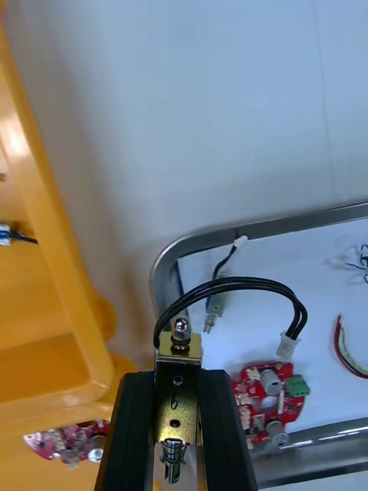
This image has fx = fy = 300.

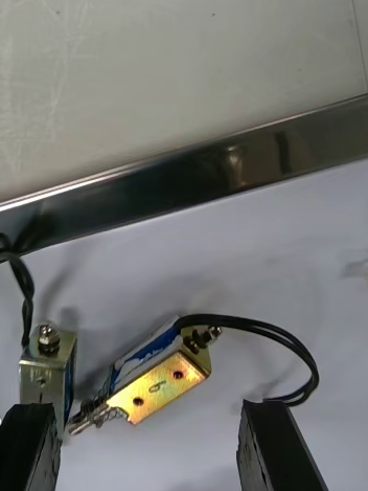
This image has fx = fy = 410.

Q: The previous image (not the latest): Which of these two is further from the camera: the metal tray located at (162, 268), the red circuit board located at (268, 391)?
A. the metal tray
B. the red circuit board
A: B. the red circuit board
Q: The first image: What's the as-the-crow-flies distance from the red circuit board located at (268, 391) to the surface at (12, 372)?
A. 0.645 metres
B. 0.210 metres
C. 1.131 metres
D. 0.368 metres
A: B. 0.210 metres
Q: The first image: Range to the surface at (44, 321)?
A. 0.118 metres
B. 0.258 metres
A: B. 0.258 metres
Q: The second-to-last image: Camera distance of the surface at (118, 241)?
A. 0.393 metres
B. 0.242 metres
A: B. 0.242 metres
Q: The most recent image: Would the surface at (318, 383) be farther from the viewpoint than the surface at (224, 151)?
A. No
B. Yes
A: B. Yes
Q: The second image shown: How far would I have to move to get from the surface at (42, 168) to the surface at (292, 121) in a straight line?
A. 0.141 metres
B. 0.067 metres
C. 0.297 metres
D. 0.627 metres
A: B. 0.067 metres
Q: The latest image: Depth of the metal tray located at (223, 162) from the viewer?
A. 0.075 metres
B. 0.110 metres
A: B. 0.110 metres
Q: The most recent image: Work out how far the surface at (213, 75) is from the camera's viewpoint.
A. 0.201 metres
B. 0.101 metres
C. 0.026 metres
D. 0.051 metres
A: B. 0.101 metres
